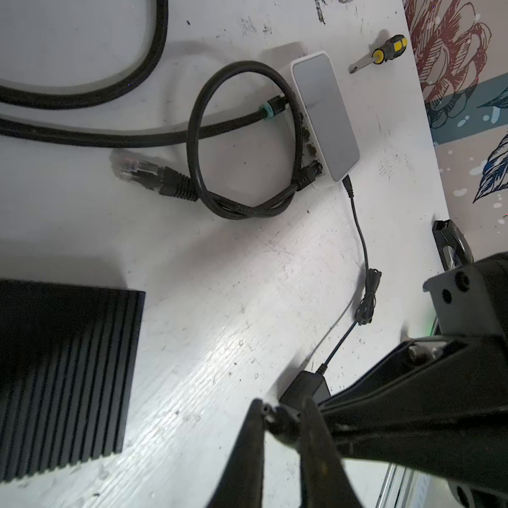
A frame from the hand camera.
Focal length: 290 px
<question>A gripper starting at the camera moves straight at a fixed speed. Which of the screwdriver at (384, 49) or the white switch at (324, 110) takes less time to reach?</question>
<answer>the white switch</answer>
<question>If a function returns true when its first argument is farther from the camera, does `check(the white switch at (324, 110), the loose network plug at (137, 167))` return true?</question>
<answer>yes</answer>
<question>Which direction in the camera image, left or right, would you advise sending the gripper so it ends up nearer the loose network plug at (137, 167)?</question>
<answer>left</answer>
<question>Swiping the screwdriver at (384, 49) toward the gripper: left or right, from the camera's view?</question>
<answer>left</answer>
<question>Suppose the frame gets spun around a half turn. Would the loose network plug at (137, 167) then be to the left or right of the screwdriver at (384, 49)?</question>
<answer>right</answer>
<question>With pixel rows counted downward from the top edge, which has the larger row number, the screwdriver at (384, 49) or the loose network plug at (137, 167)?</question>
<answer>the loose network plug</answer>
